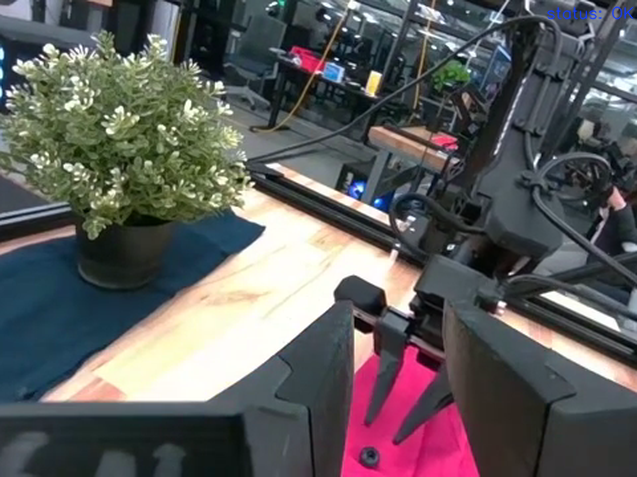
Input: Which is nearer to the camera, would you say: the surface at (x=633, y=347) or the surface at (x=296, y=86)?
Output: surface at (x=633, y=347)
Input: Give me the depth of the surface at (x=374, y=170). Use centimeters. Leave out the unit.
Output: 203
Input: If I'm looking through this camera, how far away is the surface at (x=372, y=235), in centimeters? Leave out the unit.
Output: 74
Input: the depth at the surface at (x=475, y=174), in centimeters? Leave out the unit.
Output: 57
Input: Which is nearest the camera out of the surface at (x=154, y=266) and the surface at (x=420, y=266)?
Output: surface at (x=154, y=266)
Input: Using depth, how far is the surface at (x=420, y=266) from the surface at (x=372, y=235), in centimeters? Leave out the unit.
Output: 10
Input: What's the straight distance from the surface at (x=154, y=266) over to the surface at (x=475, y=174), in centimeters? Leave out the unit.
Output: 42
